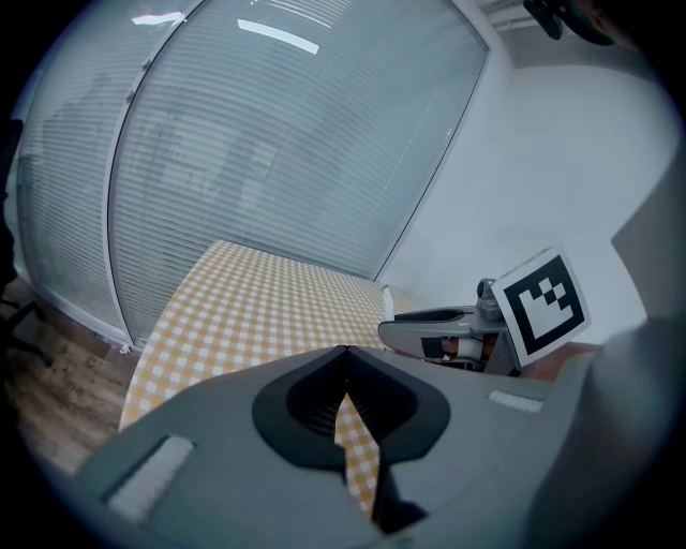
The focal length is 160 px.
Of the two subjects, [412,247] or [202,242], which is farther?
[412,247]

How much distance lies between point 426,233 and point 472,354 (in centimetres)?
61.2

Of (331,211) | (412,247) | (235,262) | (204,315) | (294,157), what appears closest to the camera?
(204,315)

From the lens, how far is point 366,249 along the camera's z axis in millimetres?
608

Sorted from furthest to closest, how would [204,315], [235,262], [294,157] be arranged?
1. [294,157]
2. [235,262]
3. [204,315]

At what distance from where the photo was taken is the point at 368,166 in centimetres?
45.8

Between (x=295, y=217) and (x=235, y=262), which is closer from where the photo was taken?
(x=235, y=262)

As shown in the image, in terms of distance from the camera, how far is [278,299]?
11.43 inches

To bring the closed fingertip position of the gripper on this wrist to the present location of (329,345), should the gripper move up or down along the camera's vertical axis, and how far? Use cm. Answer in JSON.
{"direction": "down", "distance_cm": 6.7}

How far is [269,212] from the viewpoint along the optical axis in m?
0.430

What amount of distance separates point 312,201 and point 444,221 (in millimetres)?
489

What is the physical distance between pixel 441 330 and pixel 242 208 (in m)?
0.515

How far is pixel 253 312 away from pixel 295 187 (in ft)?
1.185

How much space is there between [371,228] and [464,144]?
21.56 inches

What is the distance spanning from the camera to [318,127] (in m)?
0.356

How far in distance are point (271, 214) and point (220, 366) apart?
41.0 centimetres

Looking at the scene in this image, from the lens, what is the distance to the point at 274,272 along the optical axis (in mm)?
361

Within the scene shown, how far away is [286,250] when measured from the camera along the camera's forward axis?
1.653ft

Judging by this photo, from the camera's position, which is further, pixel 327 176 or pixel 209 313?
pixel 327 176

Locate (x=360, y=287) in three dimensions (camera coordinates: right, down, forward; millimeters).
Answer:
(54, 51, 534)

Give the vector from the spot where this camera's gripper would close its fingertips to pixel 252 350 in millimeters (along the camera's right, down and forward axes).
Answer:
(-124, 45, 68)

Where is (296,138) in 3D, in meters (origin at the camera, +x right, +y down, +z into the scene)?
(-0.130, -0.364, 0.356)

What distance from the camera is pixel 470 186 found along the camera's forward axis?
1.531ft

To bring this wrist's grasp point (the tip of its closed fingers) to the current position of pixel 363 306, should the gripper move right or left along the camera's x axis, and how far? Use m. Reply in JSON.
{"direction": "right", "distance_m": 0.045}

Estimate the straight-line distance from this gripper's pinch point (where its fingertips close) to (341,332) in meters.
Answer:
0.198

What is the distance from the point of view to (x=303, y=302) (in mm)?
322

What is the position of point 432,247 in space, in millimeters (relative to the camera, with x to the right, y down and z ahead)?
(348, -101, 590)
